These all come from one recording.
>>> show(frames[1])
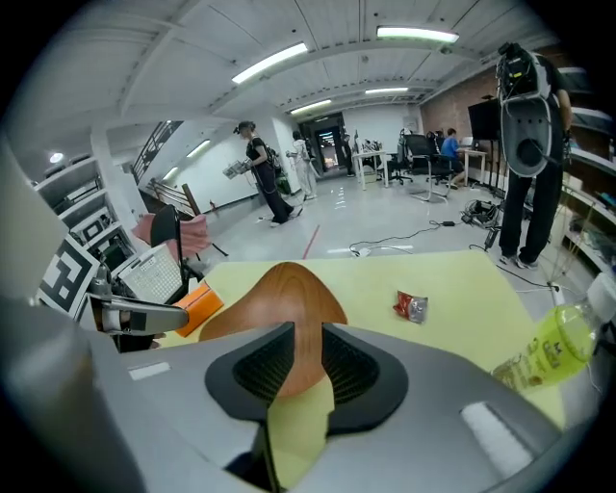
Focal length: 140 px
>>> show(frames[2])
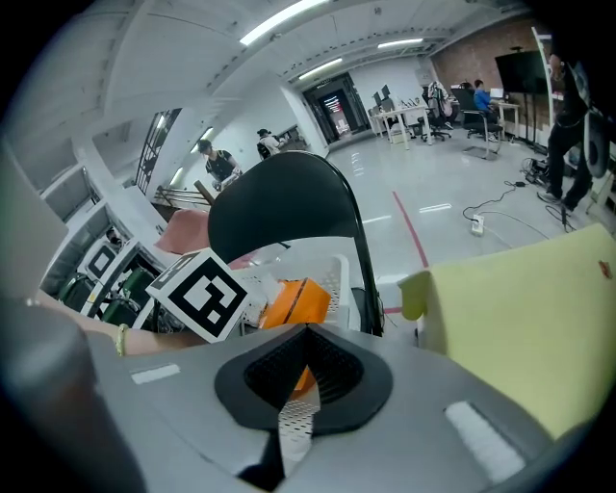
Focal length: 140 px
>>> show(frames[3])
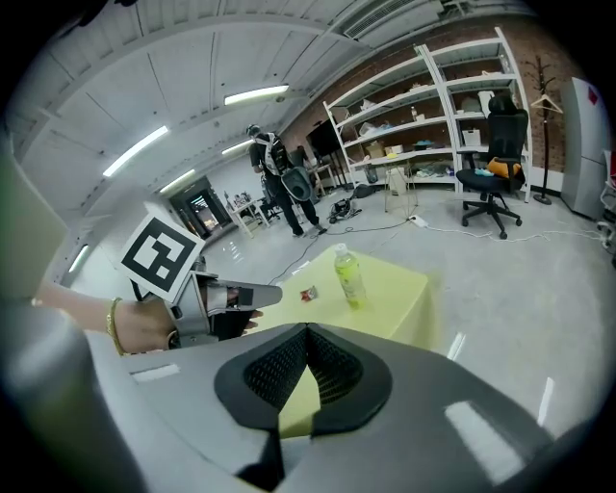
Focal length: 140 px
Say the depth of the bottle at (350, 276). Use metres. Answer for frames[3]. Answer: 0.349m
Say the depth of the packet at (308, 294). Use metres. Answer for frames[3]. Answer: 0.556m
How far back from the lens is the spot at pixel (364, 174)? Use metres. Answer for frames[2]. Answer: 2.035m
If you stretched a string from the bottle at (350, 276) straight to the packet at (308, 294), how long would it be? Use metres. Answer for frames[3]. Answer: 0.254m
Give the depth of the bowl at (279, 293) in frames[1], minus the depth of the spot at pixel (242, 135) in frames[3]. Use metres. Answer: -3.444m
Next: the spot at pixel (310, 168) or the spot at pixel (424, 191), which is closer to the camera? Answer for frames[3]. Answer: the spot at pixel (424, 191)
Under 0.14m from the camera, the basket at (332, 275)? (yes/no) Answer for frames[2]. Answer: no
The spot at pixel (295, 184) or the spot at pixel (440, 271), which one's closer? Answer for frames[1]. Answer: the spot at pixel (440, 271)
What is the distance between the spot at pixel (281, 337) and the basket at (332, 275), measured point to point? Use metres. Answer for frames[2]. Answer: 0.180m
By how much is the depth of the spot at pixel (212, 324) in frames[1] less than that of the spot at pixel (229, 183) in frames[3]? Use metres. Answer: 4.463m
